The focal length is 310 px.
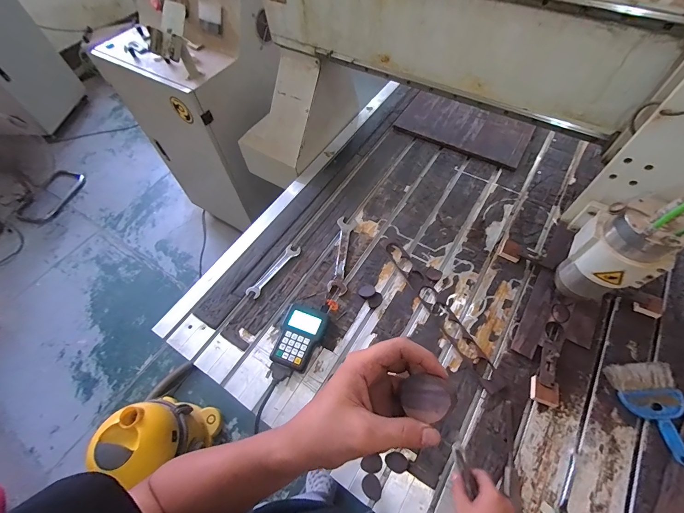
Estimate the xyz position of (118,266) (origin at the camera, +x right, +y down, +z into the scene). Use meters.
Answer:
(-1.283, 0.057, 1.804)

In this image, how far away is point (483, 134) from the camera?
1109mm

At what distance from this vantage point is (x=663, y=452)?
0.620 metres

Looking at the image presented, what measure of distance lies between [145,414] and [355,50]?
1297 mm

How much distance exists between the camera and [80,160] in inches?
84.77

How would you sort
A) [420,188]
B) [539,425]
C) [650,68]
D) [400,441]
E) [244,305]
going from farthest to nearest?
[420,188] → [244,305] → [539,425] → [650,68] → [400,441]

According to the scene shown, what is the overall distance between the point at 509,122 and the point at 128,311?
196.9 cm

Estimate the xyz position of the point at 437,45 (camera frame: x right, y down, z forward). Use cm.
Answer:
(20.6, -45.7, 68.1)

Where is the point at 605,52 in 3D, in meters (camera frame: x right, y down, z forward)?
(0.455, -0.352, 0.542)

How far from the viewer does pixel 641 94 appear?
551 mm

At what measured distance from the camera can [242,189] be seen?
126.2 centimetres

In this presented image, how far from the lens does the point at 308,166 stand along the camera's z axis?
1.081m

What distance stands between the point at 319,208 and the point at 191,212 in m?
1.290

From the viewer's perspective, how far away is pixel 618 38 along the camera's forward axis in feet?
1.706

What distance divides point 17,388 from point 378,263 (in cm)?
177.4

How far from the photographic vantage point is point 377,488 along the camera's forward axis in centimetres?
61.8

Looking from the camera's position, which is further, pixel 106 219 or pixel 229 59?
pixel 106 219

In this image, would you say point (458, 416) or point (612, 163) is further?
point (458, 416)

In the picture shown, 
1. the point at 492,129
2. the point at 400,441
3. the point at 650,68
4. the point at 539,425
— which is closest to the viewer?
the point at 400,441

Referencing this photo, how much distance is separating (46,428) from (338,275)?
154.4 cm

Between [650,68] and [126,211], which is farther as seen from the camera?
[126,211]

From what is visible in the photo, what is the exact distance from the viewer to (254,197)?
49.36 inches

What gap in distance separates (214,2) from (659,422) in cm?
165.8
